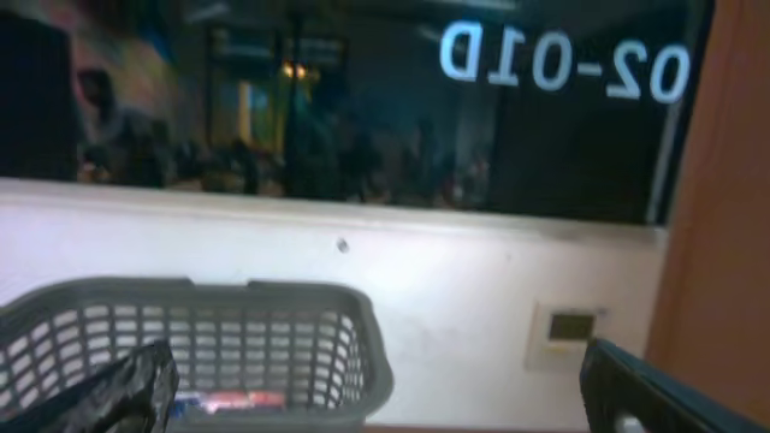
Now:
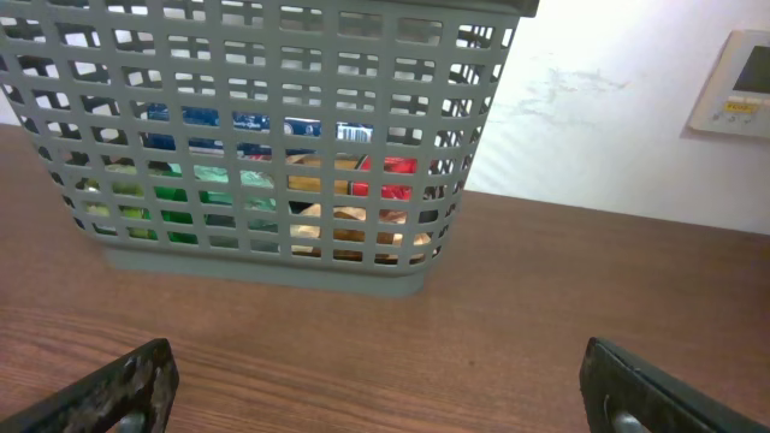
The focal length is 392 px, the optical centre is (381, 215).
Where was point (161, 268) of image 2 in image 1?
out of view
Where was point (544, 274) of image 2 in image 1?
out of view
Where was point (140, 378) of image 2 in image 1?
on the gripper
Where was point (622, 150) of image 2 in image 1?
[484, 382]
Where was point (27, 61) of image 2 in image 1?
out of view
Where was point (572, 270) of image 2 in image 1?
out of view
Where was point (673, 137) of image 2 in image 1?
[517, 370]
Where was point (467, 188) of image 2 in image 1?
[367, 420]
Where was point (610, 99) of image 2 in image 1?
[468, 346]
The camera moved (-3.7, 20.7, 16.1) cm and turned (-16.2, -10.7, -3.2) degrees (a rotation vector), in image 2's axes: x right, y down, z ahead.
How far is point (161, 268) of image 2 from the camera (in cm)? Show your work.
Same point in image 1: out of view, so can't triangulate
Estimated depth ~ 37.7 cm
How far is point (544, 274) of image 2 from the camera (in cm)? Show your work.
Same point in image 1: out of view, so can't triangulate
Estimated depth ~ 43.8 cm
